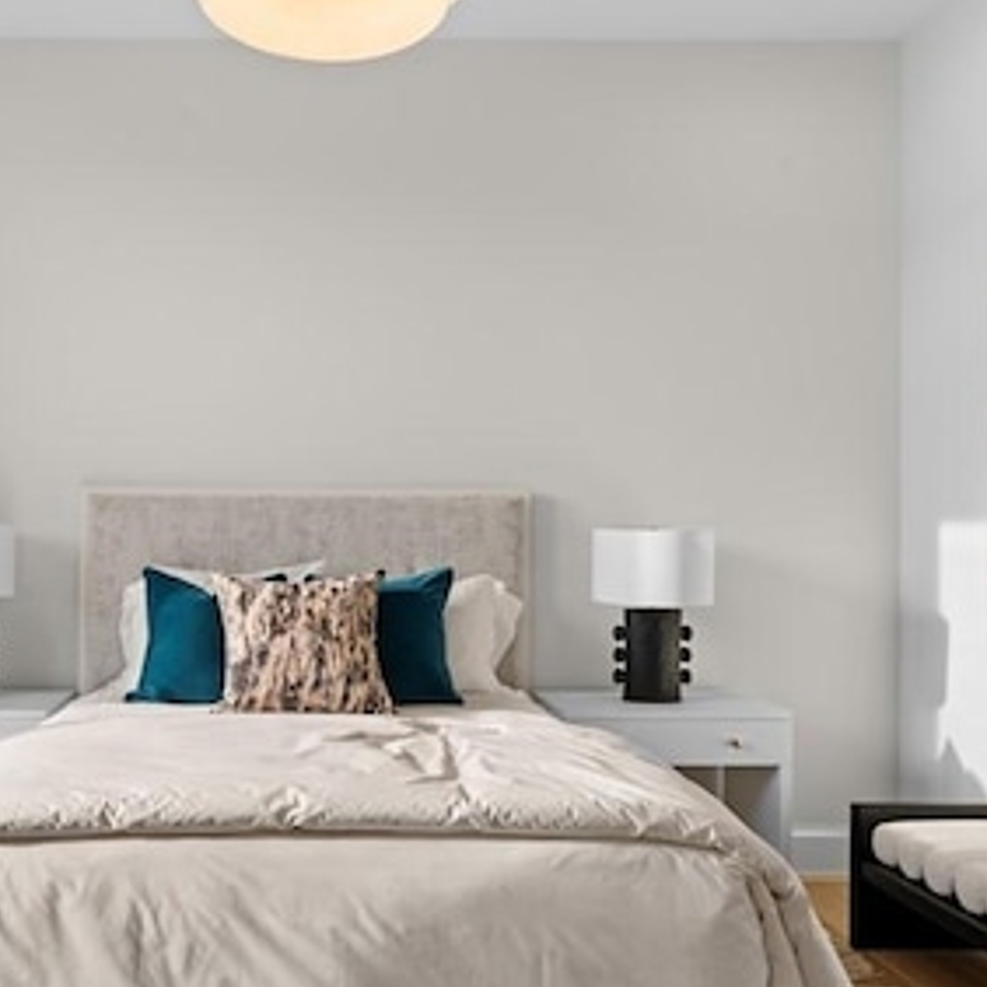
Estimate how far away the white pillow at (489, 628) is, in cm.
387.7
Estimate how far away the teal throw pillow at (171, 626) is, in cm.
349.9
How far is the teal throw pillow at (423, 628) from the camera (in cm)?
353.9
